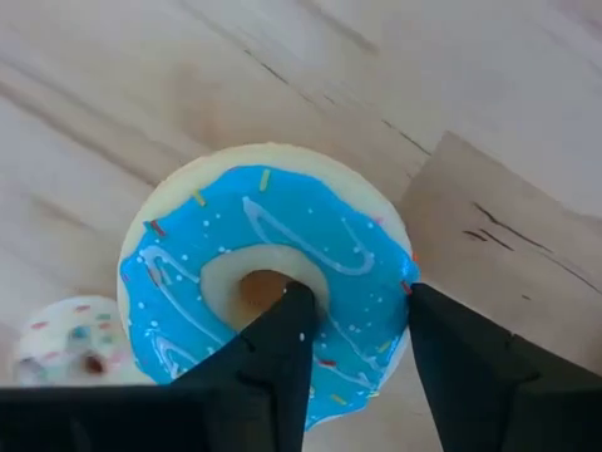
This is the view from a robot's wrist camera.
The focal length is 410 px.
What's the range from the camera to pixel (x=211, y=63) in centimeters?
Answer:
Looks like 12.5 centimeters.
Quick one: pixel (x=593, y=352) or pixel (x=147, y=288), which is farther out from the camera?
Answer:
The more distant is pixel (x=593, y=352).
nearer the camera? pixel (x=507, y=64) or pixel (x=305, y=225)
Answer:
Going with pixel (x=305, y=225).
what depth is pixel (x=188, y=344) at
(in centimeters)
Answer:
10.5 centimeters.
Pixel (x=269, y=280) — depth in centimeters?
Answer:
Close to 10.4 centimeters.
